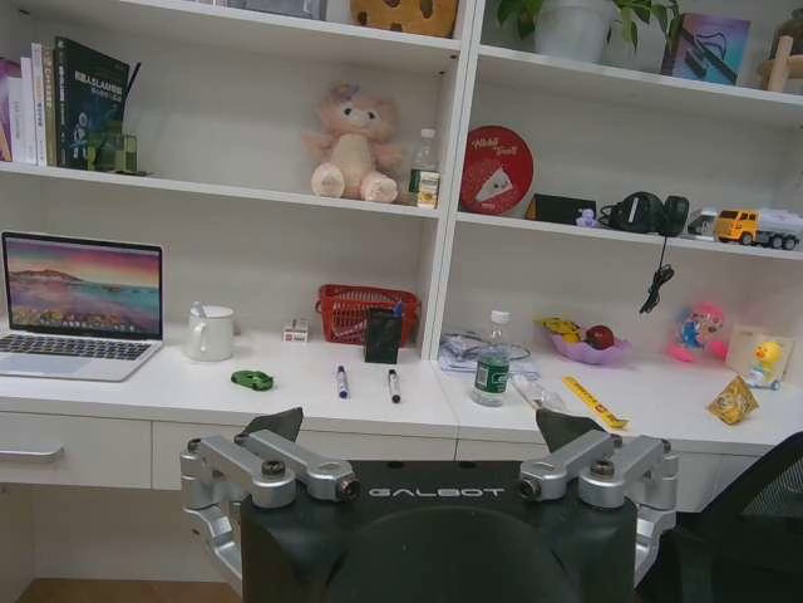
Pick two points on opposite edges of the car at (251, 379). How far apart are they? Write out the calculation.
True size ~ 8.0 cm
Edge pixels: (233, 373), (273, 386)
Size in pixels = sqrt((273 - 233)**2 + (386 - 373)**2) = 42 px
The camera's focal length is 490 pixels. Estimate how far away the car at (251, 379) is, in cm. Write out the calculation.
Depth = focal length * true size / size in pixels = 490 * 8.0 / 42 = 93.3 cm
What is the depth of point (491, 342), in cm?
91.1
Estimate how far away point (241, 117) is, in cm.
121.8
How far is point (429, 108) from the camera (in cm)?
125.2
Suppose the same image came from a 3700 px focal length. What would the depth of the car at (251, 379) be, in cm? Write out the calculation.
Depth = focal length * true size / size in pixels = 3700 * 8.0 / 42 = 704.8 cm
